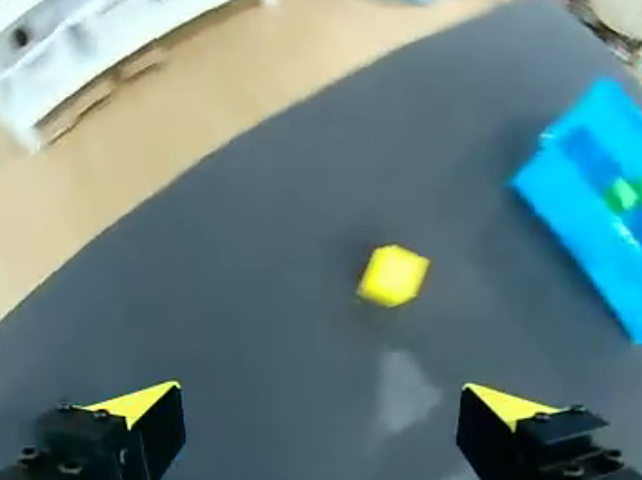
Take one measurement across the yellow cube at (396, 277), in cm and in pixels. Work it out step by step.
Real size: about 4.0 cm
Endpoints: (368, 266), (419, 287)
Size in pixels = sqrt((419 - 368)^2 + (287 - 266)^2) = 55 px
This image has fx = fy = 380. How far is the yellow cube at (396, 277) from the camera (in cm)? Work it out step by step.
Depth = focal length * real size / size in pixels = 380 * 4.0 / 55 = 27.6 cm
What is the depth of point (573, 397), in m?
0.269
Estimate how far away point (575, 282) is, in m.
0.302
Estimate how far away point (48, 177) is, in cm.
111.1
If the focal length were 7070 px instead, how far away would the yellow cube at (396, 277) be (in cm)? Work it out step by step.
Depth = focal length * real size / size in pixels = 7070 * 4.0 / 55 = 514.2 cm
